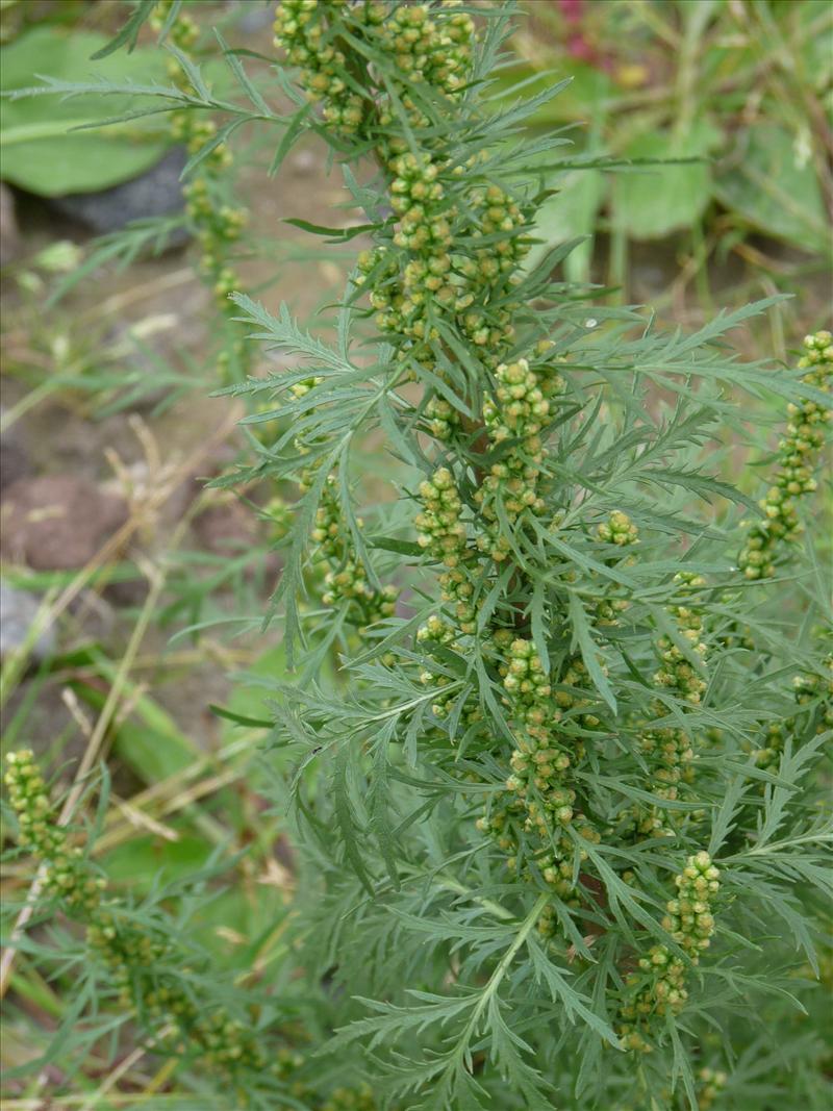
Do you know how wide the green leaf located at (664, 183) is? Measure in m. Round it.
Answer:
0.03 m.
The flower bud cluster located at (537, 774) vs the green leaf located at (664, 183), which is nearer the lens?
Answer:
The flower bud cluster.
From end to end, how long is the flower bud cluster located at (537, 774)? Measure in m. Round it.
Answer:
0.05 m.
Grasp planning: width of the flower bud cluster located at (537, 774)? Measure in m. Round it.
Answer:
0.01 m.
